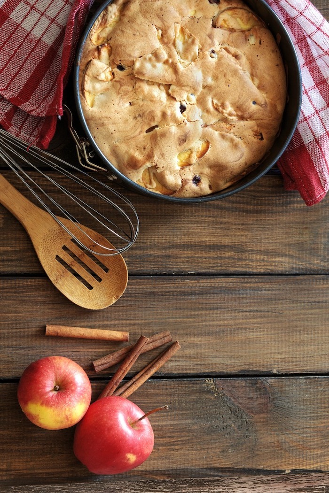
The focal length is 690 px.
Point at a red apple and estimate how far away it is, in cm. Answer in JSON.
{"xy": [113, 436], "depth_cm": 63.4}
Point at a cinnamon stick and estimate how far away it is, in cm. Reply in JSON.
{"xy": [87, 333], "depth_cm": 67.7}
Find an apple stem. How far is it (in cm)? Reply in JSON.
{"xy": [149, 414], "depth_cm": 64.5}
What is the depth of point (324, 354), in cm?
71.4
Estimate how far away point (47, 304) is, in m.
0.677
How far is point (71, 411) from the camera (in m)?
0.637
